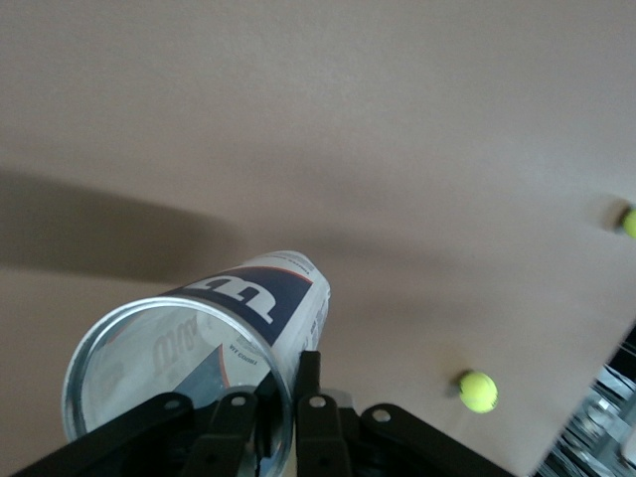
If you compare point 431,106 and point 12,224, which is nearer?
point 12,224

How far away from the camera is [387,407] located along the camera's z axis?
114 millimetres

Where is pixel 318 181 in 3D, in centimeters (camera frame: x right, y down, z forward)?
(-0.3, -6.6, 41.4)

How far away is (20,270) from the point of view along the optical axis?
31.8cm

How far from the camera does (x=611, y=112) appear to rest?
0.603 m

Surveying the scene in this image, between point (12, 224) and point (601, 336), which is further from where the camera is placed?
point (601, 336)

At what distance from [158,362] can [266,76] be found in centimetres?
26.8

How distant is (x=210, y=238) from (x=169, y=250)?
0.040 metres

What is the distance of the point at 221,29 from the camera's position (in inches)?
12.31

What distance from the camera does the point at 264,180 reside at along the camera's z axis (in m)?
0.386

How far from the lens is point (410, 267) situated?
0.537m

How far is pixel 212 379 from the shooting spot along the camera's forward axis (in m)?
0.189

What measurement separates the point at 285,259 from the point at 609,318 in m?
1.056

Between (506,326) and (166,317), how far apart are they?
705 mm

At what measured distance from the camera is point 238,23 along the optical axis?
0.317 m

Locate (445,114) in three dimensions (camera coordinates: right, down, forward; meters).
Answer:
(0.148, -0.152, 0.455)

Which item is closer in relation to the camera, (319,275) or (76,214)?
(319,275)
